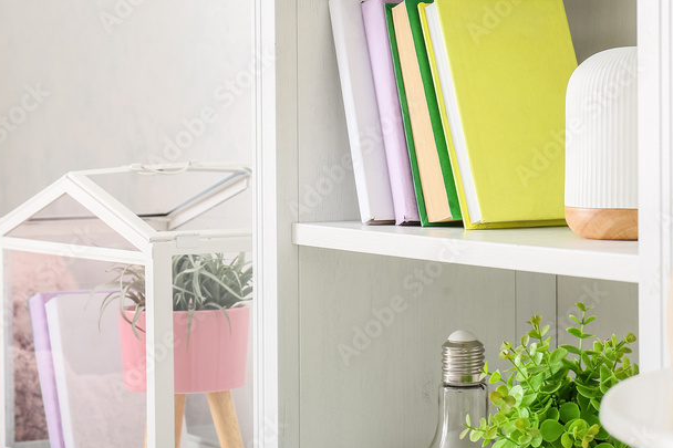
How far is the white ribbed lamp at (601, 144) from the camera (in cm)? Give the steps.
Edges: (602, 50), (602, 239)
Actual size ~ 17.5 cm
Apparent size = 239 - 50 = 189 px
Focal length ~ 1090 px
Depth = focal length * actual size / apparent size = 1090 * 17.5 / 189 = 100.9 cm
